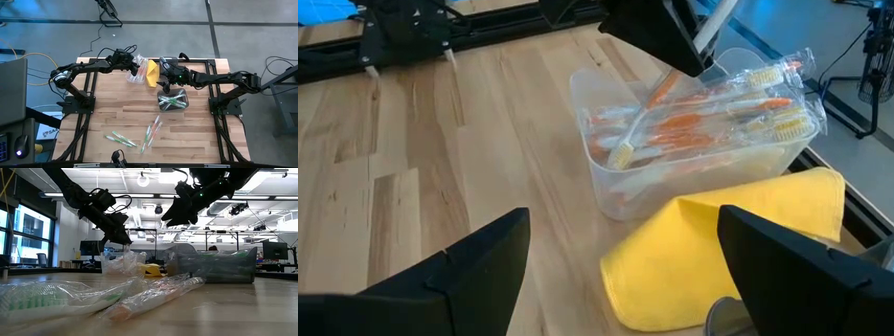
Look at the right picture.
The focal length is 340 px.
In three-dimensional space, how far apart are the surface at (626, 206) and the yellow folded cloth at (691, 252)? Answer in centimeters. 6.7 centimeters
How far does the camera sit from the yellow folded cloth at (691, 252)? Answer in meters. 0.274 meters
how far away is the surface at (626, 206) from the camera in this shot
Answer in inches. 12.0 inches
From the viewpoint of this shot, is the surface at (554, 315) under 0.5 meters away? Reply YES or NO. YES
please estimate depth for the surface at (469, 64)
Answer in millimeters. 486 millimeters
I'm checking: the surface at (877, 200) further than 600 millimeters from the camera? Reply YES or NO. YES
